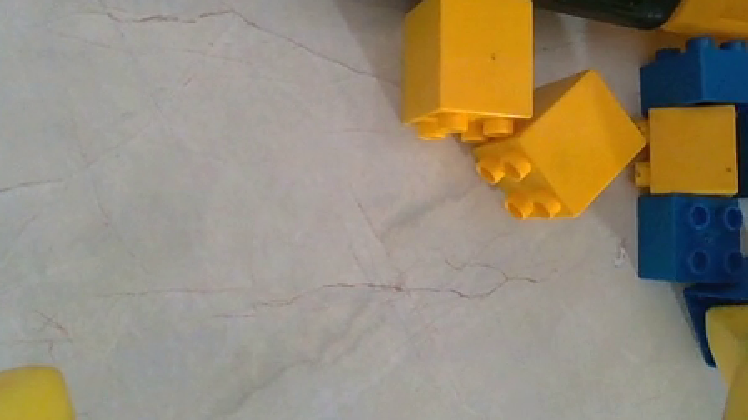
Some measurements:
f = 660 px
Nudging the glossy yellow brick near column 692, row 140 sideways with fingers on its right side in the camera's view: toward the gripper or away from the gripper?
Toward the gripper
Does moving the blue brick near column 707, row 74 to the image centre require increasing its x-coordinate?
No
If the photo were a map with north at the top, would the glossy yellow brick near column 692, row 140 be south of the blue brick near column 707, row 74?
Yes
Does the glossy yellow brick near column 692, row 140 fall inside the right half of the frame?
Yes
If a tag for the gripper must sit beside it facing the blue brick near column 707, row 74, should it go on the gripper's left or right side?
Right
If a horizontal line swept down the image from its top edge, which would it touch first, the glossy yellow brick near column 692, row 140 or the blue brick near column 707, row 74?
The blue brick
